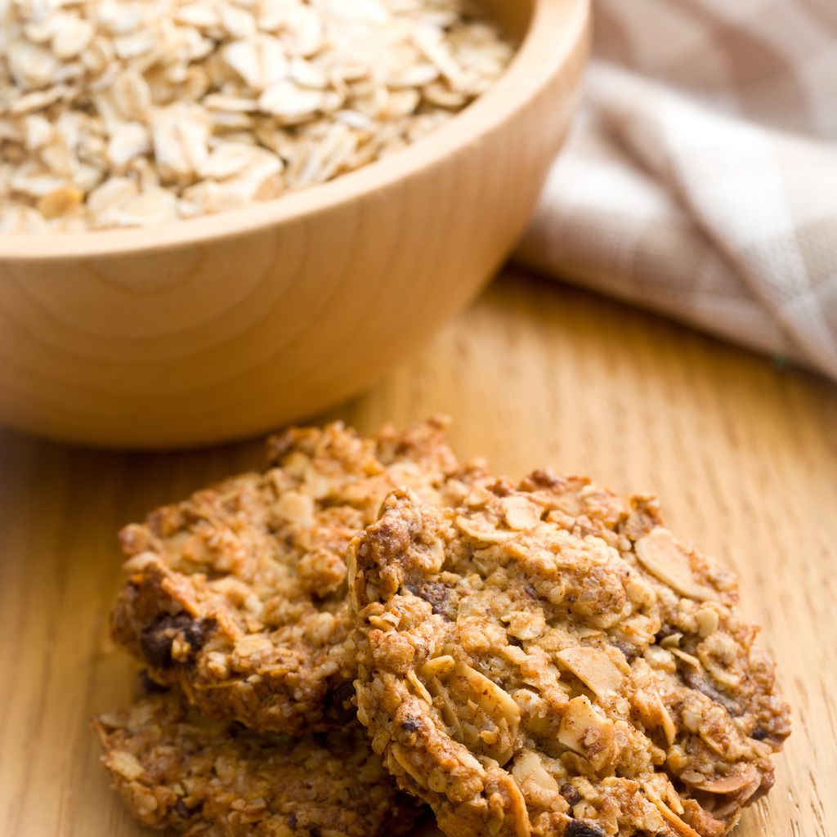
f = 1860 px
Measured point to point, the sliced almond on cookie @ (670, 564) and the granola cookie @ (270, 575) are six centimetres apart.
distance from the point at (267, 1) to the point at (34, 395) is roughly nine centimetres
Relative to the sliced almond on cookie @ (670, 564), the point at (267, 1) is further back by five centimetres.
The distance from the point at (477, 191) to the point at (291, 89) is four centimetres.
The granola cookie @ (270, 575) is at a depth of thirty centimetres.
